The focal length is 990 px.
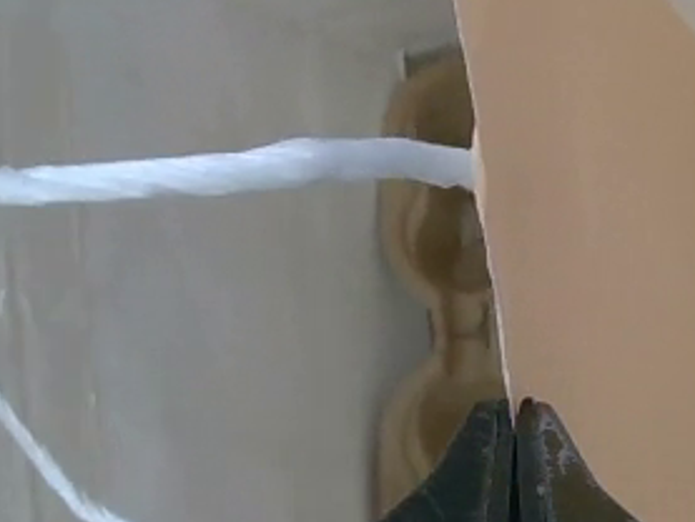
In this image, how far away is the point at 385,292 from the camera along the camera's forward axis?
392 millimetres

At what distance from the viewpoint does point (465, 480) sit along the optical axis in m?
0.106

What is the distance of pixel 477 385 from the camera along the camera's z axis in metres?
0.390

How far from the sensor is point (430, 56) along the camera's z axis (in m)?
0.376

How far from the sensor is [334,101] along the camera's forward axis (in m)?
0.354

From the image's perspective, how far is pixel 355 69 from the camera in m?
0.361
